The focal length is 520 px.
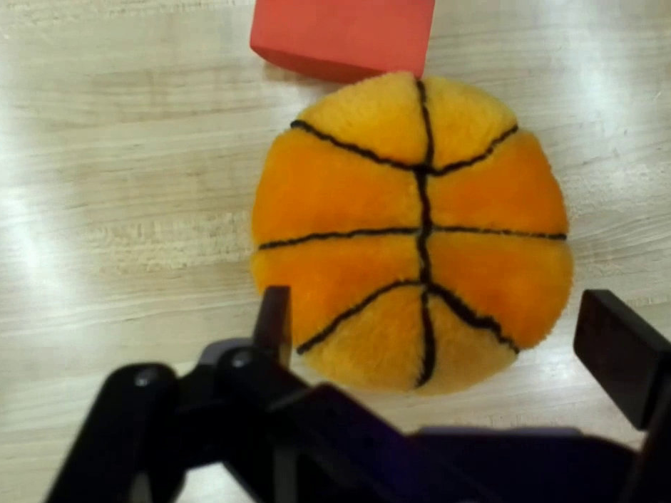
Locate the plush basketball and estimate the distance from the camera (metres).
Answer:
(409,215), 0.181 metres

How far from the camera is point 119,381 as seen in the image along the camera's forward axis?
0.342ft

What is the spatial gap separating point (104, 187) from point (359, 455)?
0.247 metres

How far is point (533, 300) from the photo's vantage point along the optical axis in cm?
19.1

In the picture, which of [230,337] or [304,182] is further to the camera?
[230,337]

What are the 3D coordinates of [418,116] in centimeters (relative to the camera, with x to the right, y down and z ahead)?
(3.0, -4.8, 18.5)

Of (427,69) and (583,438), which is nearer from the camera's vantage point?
(583,438)

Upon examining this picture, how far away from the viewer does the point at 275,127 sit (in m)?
0.280

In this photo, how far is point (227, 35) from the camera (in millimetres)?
274

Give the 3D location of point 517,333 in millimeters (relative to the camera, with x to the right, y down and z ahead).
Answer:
(68, 31, 194)

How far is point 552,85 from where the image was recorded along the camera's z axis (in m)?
0.281

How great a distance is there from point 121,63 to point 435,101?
176 mm

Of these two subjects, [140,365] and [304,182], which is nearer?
[140,365]

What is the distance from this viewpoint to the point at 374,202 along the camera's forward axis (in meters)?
0.183

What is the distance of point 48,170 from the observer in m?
0.280

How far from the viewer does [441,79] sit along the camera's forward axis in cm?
20.0

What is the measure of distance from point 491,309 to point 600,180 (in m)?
0.150

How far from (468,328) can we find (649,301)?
0.174 m
